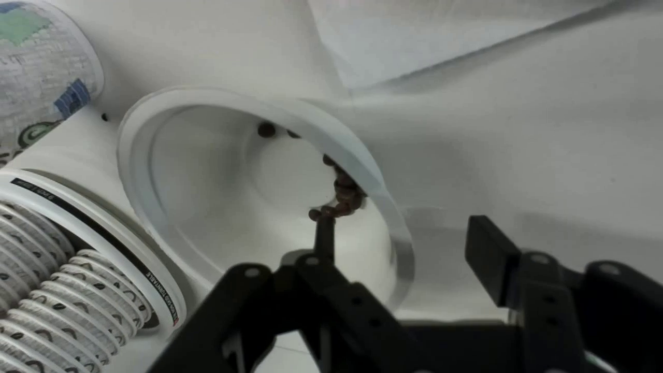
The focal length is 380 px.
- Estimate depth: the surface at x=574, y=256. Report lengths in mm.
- Approx. 196 millimetres
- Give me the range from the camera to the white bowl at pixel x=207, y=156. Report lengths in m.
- Approx. 0.213 metres
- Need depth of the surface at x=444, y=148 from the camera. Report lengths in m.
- Approx. 0.183 metres
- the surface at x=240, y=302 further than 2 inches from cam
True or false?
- True
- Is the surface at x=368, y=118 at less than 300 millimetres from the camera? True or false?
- True
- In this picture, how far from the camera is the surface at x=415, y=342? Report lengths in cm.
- Approx. 8.1 centimetres
